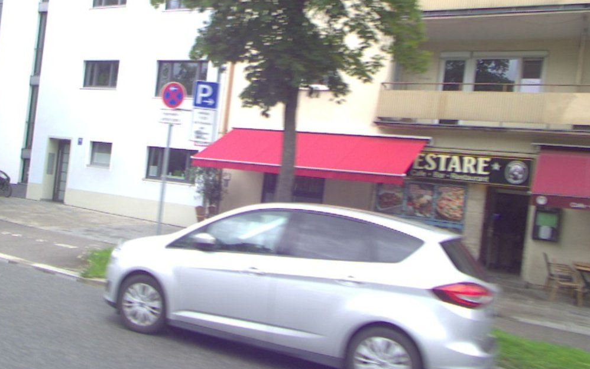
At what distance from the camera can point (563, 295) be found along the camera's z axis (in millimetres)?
14025

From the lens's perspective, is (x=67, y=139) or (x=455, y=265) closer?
(x=455, y=265)

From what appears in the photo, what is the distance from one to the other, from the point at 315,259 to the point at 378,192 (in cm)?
1118

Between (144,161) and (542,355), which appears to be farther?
(144,161)

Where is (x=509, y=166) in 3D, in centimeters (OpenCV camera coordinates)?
(520, -42, 1513)

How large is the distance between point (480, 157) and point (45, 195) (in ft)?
50.7

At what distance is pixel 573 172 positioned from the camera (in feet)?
43.9

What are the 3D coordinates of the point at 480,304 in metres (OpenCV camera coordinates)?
(1.54, 0.97, 5.11)

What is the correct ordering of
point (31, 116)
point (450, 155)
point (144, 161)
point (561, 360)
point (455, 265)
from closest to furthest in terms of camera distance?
point (455, 265) < point (561, 360) < point (450, 155) < point (144, 161) < point (31, 116)

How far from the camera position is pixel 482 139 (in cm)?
1537

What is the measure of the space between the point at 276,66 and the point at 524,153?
28.4 feet

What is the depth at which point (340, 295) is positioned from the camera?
5357mm

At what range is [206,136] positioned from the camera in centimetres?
926

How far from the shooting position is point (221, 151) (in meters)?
16.3

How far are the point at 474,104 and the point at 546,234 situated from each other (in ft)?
11.2

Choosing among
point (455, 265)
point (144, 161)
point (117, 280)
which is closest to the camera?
point (455, 265)

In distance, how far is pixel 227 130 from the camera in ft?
60.3

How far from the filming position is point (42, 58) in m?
21.7

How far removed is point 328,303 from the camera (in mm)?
5396

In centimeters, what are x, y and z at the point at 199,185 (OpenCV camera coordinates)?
(-310, 2, 1856)

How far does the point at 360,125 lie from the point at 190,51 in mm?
9298

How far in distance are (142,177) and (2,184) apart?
6.25 m

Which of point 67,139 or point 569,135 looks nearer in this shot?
point 569,135
